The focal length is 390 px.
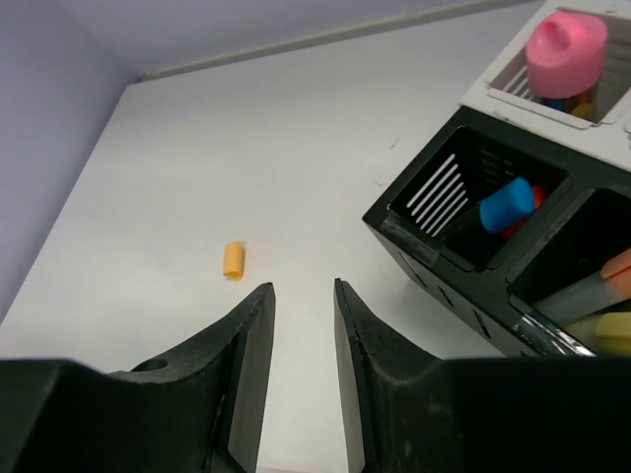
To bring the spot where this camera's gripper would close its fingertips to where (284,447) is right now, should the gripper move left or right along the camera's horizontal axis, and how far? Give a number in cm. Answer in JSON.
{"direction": "left", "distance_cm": 2.6}

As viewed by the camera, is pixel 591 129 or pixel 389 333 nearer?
pixel 389 333

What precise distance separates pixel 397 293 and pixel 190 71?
641 millimetres

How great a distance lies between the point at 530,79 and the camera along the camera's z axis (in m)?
0.25

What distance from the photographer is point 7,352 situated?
62.3cm

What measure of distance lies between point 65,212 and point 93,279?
21.3 cm

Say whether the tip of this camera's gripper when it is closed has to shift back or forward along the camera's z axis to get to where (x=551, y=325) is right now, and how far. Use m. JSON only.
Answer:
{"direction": "forward", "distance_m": 0.044}

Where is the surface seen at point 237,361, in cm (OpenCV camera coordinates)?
(-1.8, 2.7, 8.6)

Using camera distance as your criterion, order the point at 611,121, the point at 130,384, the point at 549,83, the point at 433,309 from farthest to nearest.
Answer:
the point at 433,309 → the point at 549,83 → the point at 611,121 → the point at 130,384

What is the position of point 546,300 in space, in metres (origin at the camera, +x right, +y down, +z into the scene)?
(0.135, 0.036, 0.228)

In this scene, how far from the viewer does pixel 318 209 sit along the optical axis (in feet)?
1.51

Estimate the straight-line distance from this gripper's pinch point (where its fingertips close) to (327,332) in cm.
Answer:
25.2

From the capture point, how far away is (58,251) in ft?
2.24

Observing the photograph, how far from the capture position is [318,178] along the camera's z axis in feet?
1.57

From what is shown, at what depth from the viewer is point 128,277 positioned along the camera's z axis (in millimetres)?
564

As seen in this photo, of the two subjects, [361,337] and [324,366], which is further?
[324,366]

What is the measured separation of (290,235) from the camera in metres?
0.46

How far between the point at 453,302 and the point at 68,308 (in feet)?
1.92

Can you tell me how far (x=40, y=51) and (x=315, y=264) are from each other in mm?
671

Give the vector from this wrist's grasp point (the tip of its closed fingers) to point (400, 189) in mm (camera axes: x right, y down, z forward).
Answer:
(59, -51, 105)

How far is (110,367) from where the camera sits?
1.654ft

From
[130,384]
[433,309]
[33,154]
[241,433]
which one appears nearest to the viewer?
[130,384]

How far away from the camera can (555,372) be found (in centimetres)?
3.3

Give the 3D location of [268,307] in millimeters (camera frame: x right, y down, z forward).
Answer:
(-17, 24, 137)

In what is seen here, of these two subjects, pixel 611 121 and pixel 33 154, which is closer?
pixel 611 121

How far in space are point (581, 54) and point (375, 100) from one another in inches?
11.33

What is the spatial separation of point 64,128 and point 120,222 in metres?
0.27
